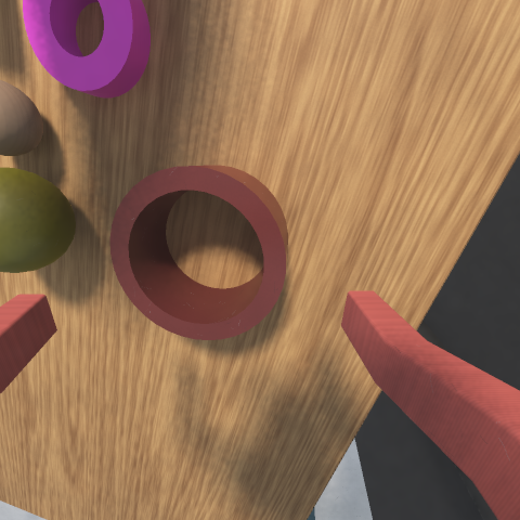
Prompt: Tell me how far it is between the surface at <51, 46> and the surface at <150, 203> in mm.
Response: 107

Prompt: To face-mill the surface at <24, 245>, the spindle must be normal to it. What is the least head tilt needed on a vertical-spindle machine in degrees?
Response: 52

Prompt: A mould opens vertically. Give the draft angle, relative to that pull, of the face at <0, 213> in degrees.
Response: 47

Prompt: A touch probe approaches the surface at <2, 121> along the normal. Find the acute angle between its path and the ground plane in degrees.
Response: 39

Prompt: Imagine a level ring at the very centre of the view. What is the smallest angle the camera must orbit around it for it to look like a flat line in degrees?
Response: 70

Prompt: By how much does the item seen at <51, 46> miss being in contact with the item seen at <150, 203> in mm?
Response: 58

